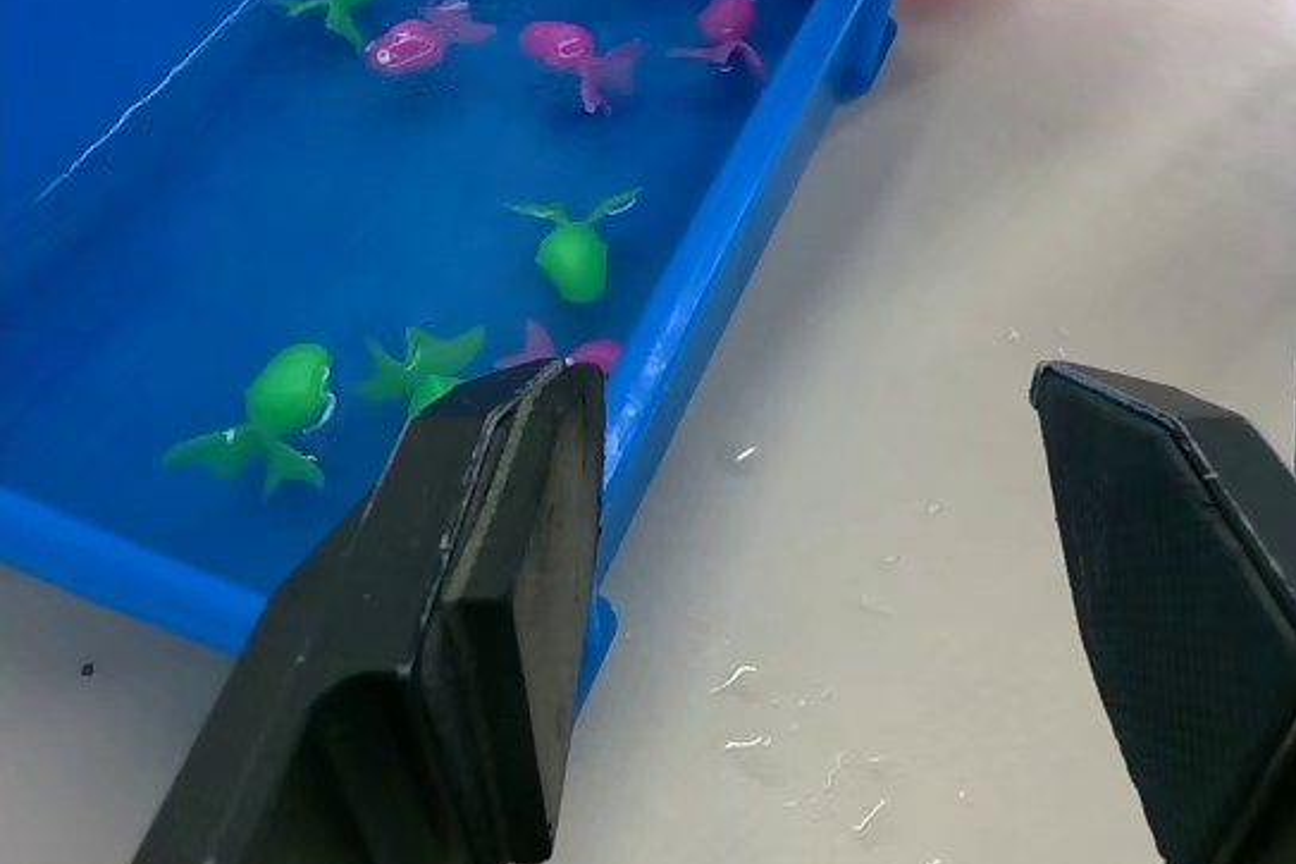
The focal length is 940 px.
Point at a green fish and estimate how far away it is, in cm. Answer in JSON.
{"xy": [289, 399], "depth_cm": 20.5}
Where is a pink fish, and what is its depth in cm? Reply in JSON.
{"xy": [559, 46], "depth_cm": 27.4}
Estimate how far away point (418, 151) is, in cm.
26.2
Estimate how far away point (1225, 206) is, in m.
0.326
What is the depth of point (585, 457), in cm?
8.3
